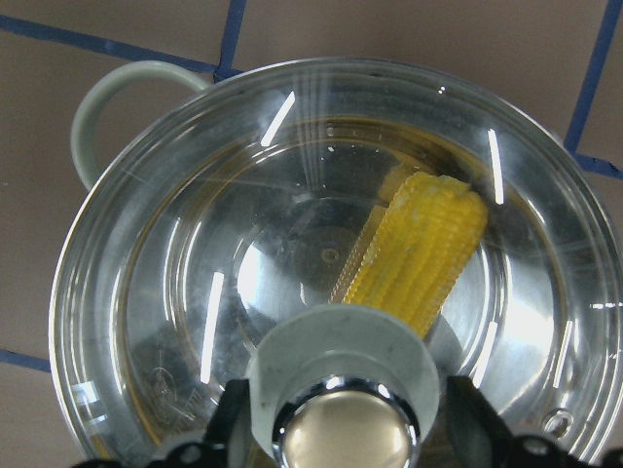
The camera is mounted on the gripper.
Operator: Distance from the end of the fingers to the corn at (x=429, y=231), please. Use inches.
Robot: It's 3.9 in.
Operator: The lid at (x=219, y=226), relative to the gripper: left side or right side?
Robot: From what I can see, left.
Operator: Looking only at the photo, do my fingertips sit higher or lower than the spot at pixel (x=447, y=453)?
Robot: In the photo, the fingertips appear higher than the spot at pixel (x=447, y=453).
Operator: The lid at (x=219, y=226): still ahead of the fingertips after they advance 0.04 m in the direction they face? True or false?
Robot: True
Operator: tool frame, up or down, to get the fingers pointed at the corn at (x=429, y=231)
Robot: You'd move up.
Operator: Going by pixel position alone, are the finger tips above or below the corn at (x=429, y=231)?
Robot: The finger tips appear below the corn at (x=429, y=231) in the image.
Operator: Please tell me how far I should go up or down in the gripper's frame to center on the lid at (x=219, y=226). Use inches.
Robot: It's 2.1 in up.
